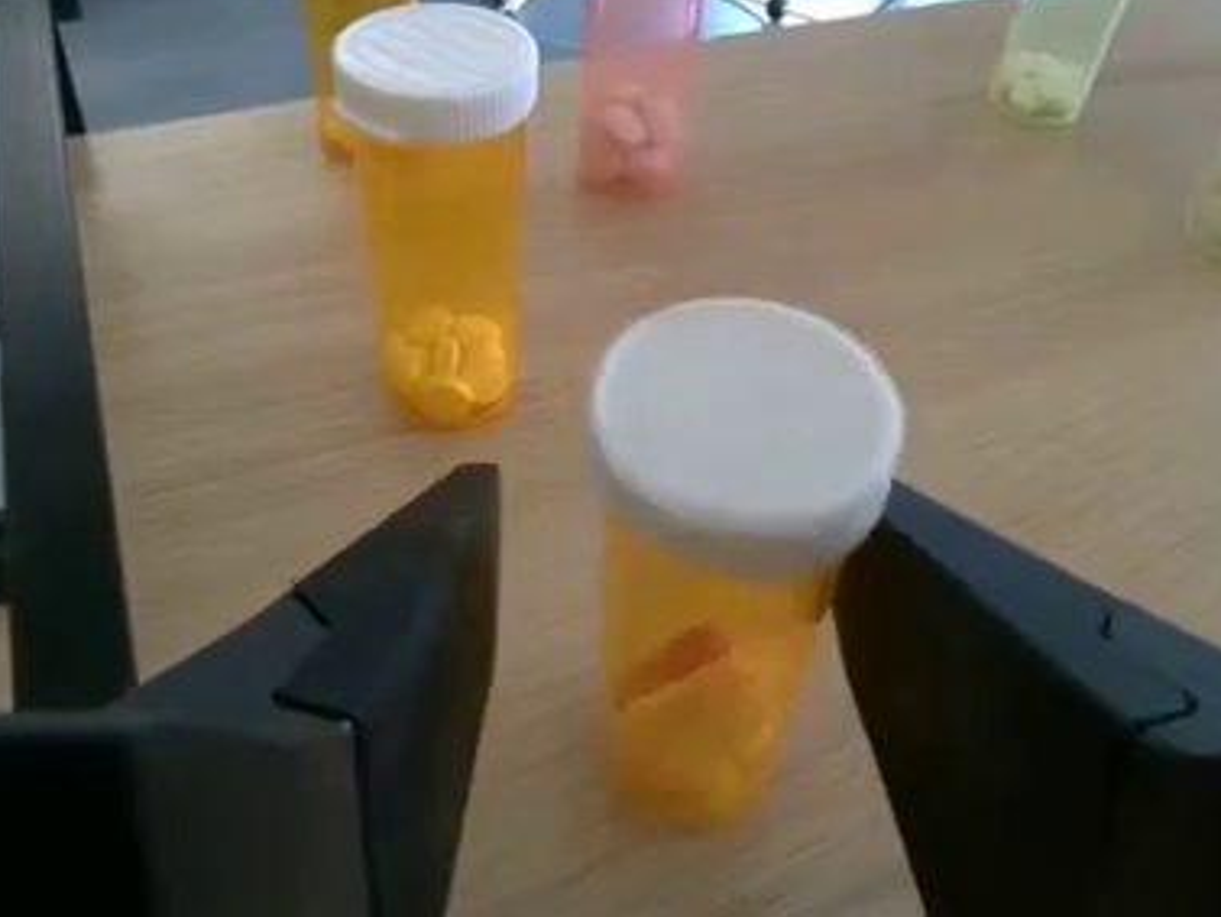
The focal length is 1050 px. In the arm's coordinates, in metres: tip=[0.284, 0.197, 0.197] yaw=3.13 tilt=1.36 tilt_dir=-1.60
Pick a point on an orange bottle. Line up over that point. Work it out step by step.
Orange bottle: pixel (733, 565)
Going straight down, the gripper lands at: (658, 531)
Error right in the image ≈ 0.002 m
Error up in the image ≈ -0.020 m
Image right, in the arm's axes = (cos(yaw), sin(yaw)) = (cos(3.13), sin(3.13)) = (-1.000, 0.012)
Image up, in the arm's axes = (-sin(yaw), cos(yaw)) = (-0.012, -1.000)
Move = error right * image right + error up * image up = 0.002 * (-1.000, 0.012) + (-0.020) * (-0.012, -1.000) = (-0.002, 0.020) m
Target = tip + move = (0.284, 0.197) + (-0.002, 0.020) = (0.282, 0.217) m
Distance to move = sqrt((-0.002)^2 + 0.020^2) = 0.02010 m
Lined up to begin with (within 0.02 m)? 0.02010 >= 0.02, so no
